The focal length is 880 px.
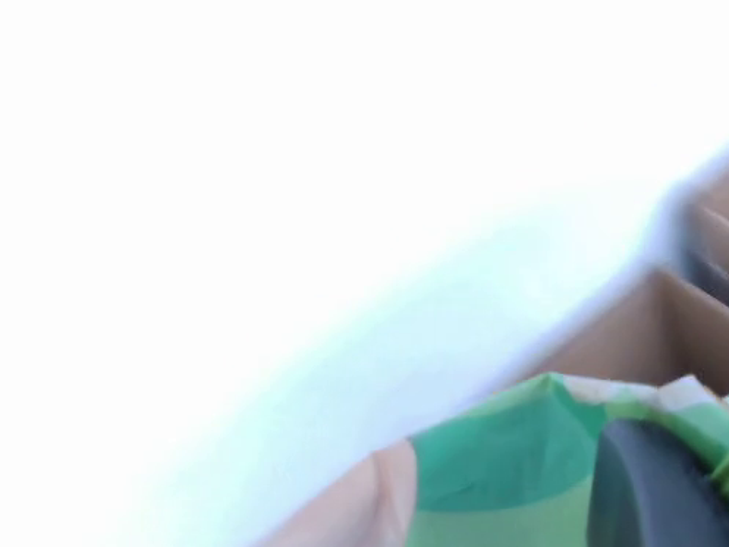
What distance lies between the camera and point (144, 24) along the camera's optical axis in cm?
30.7

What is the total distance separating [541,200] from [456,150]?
0.231 feet

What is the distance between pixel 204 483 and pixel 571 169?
9.81 inches

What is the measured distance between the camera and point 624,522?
9.9 cm

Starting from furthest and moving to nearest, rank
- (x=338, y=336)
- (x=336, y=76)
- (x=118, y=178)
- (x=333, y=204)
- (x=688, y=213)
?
(x=688, y=213), (x=338, y=336), (x=333, y=204), (x=336, y=76), (x=118, y=178)

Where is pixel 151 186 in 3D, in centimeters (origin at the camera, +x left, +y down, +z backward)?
(8.2, -3.4, -33.9)

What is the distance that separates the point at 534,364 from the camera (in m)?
0.509

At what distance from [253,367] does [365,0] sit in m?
0.176

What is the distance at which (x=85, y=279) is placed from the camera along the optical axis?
341mm

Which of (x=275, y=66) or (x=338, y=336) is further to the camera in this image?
(x=338, y=336)

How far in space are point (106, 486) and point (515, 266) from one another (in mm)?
239

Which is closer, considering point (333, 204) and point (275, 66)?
point (275, 66)

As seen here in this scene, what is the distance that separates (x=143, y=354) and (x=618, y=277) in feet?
0.936

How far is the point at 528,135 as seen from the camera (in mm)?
448

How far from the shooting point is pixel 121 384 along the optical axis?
0.381 m

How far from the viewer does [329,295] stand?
426 millimetres

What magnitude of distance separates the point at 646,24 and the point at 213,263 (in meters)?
0.245

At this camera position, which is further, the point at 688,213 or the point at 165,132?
the point at 688,213

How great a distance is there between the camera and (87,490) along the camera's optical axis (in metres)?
0.401

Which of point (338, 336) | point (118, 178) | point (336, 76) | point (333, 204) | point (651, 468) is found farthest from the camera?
point (338, 336)

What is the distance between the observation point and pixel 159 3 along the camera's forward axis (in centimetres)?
30.6

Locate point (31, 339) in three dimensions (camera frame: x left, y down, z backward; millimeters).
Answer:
(130, 26, -341)

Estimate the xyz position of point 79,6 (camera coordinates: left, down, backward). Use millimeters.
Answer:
(94, -89, -291)
